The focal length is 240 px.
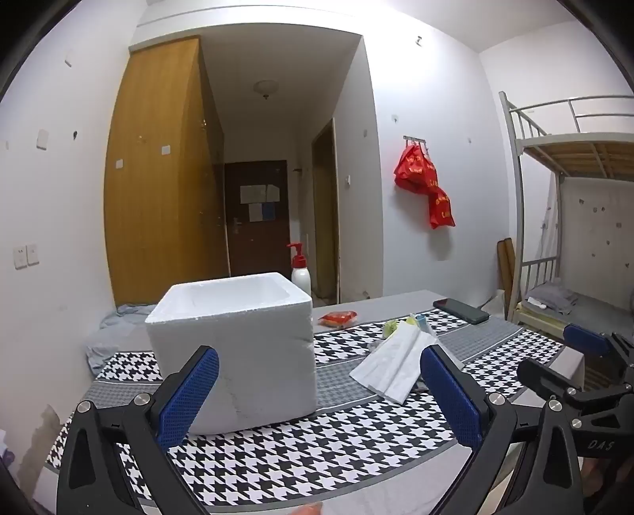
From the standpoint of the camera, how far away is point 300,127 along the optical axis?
10.889 feet

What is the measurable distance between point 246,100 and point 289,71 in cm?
83.1

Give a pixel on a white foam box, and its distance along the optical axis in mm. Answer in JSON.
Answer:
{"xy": [234, 349], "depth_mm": 227}

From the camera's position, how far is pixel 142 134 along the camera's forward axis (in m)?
1.062

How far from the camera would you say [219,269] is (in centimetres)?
283.7

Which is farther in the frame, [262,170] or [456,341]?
[262,170]

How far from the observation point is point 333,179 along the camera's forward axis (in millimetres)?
2394

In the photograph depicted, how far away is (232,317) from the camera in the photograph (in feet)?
0.726

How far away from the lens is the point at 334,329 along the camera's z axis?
0.546m

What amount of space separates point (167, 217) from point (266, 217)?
268.8cm

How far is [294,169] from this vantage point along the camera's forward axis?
3.693 metres

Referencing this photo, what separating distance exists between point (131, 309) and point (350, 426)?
61.67 inches

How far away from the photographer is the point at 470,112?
1553 mm

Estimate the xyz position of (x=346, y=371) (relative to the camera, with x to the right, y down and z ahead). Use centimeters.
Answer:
(4.6, 16.0, 38.3)

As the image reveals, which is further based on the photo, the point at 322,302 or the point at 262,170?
the point at 262,170

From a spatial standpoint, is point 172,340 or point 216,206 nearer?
point 172,340

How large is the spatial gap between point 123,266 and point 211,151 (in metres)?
1.755

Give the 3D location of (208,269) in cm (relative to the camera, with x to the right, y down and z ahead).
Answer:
(-104.9, -6.3, 214.8)
